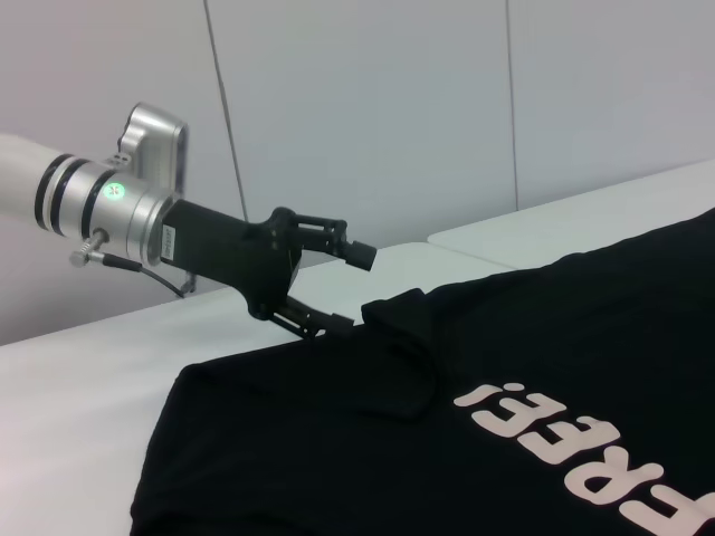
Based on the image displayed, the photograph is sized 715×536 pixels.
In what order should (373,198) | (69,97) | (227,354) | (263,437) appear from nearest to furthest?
(263,437), (227,354), (69,97), (373,198)

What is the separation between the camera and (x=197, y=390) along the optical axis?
50.3cm

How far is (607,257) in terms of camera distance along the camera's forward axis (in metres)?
0.68

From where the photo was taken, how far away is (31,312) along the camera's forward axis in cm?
77.7

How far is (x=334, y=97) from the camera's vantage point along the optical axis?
853 mm

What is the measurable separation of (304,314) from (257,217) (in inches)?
14.17

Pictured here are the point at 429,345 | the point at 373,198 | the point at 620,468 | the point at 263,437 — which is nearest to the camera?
the point at 620,468

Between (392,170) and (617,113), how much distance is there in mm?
366

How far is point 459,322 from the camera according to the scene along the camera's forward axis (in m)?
0.56

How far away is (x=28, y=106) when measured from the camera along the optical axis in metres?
0.73

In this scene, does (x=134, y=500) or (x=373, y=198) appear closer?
(x=134, y=500)

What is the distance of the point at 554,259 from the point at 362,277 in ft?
0.68

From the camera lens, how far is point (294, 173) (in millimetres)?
859

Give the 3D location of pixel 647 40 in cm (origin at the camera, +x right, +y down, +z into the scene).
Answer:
(41.2, -33.5, 99.7)

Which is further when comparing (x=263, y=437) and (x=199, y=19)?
(x=199, y=19)

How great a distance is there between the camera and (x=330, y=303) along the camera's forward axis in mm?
689

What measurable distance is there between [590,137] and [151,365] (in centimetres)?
71.9

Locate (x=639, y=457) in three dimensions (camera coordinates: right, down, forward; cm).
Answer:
(14.5, 9.9, 36.0)

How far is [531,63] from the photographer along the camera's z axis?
94.0cm

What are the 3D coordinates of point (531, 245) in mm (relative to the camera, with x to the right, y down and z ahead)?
(194, -29, 788)

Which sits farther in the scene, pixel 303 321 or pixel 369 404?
pixel 303 321

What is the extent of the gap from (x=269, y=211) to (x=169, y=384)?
35.3cm

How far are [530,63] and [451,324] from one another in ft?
1.73
